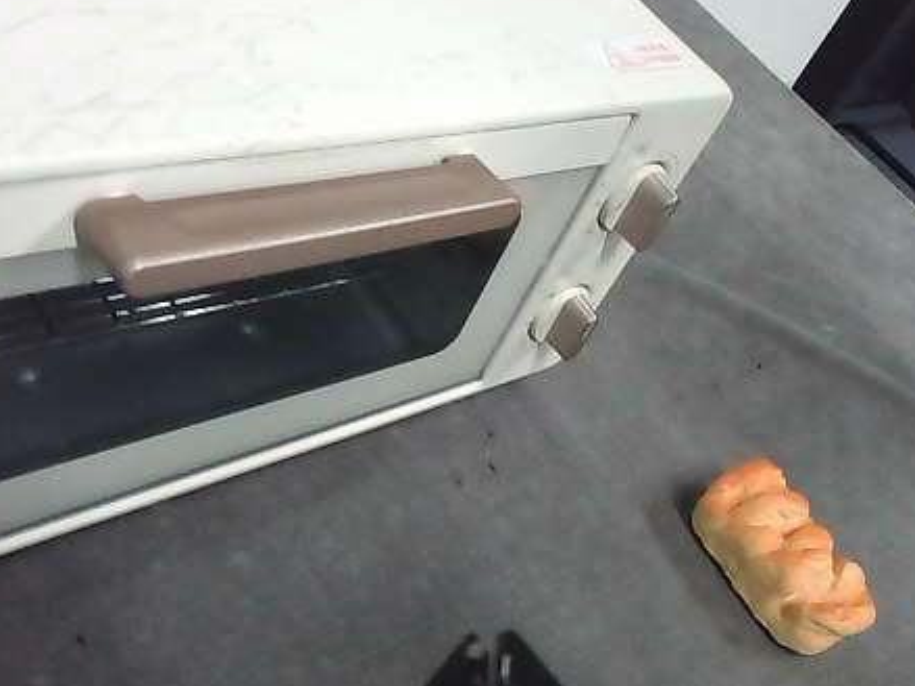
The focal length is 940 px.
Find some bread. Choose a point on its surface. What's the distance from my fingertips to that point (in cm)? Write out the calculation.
Where the fingertips would meet: at (500, 662), depth ≈ 12.3 cm
Bread: at (782, 555), depth ≈ 48.8 cm
Ahead = object depth - fingertip depth = 48.8 - 12.3 = 36.5 cm
Right of the fingertips ≈ 14.8 cm
Down from the fingertips ≈ 3.3 cm
Straight-line distance = √(ahead² + right² + down²) = √(36.5² + 14.8² + 3.3²) = 39.5 cm
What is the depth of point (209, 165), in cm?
25.1
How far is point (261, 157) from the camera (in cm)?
26.0
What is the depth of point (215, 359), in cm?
41.3
